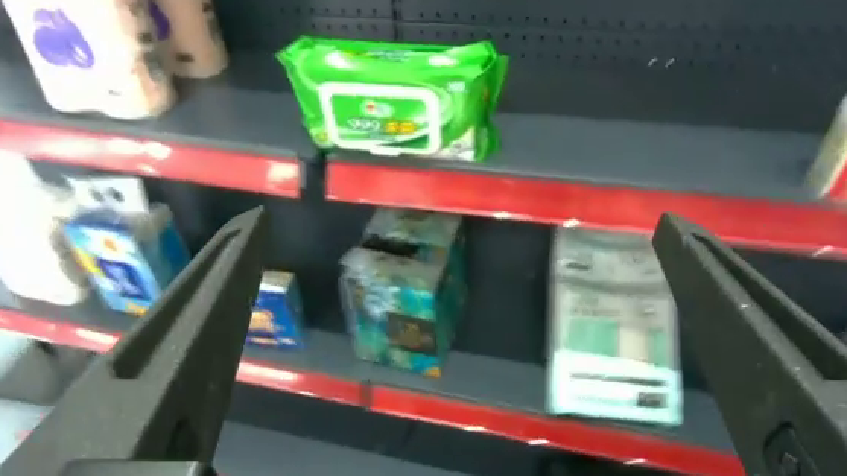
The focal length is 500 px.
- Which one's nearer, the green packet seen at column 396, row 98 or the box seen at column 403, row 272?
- the green packet
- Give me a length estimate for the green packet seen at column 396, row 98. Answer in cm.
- about 18.7cm
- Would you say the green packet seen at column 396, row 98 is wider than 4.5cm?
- yes
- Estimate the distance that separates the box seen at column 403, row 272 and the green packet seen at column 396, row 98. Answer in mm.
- about 267mm
